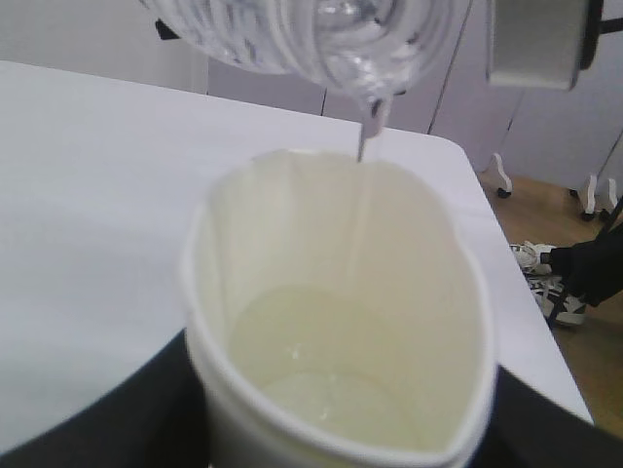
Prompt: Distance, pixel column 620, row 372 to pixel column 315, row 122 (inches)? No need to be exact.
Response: 48 in

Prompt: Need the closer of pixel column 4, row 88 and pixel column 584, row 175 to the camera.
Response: Pixel column 4, row 88

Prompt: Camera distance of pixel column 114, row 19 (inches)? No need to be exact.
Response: 37 in

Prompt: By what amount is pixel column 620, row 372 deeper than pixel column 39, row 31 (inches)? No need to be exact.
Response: 21 in

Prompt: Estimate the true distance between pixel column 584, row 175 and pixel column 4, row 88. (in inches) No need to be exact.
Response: 86 in

